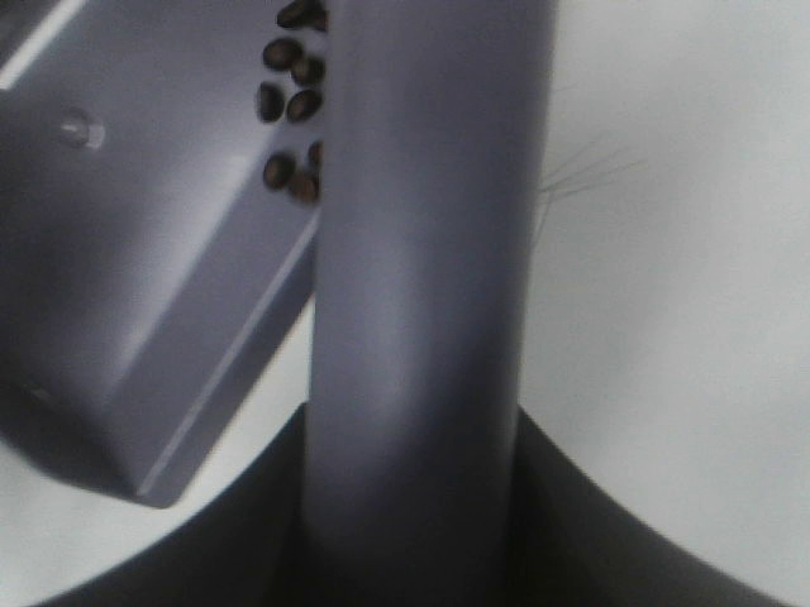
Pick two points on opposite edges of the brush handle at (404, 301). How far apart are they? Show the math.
Actual span ≈ 3.0 cm
Opposite edges: (315, 296), (523, 308)
Span in the image = √((523 − 315)² + (308 − 296)²) = 208 px
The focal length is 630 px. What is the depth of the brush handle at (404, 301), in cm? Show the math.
Distance from the camera = focal length × actual span ÷ span in the image = 630 × 3.0 ÷ 208 = 9.1 cm
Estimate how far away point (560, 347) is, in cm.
16.9
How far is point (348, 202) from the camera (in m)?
0.09
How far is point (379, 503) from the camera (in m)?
0.09
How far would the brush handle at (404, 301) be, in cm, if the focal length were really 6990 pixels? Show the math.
Distance from the camera = focal length × actual span ÷ span in the image = 6990 × 3.0 ÷ 208 = 100.8 cm
